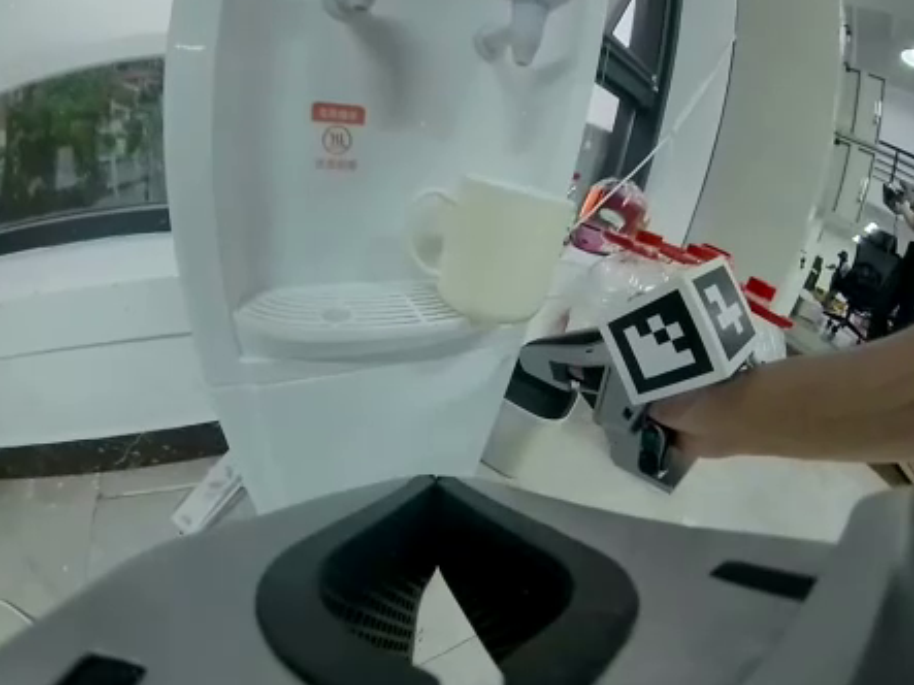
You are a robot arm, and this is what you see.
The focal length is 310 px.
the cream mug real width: 7.8 cm
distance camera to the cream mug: 18.7 cm
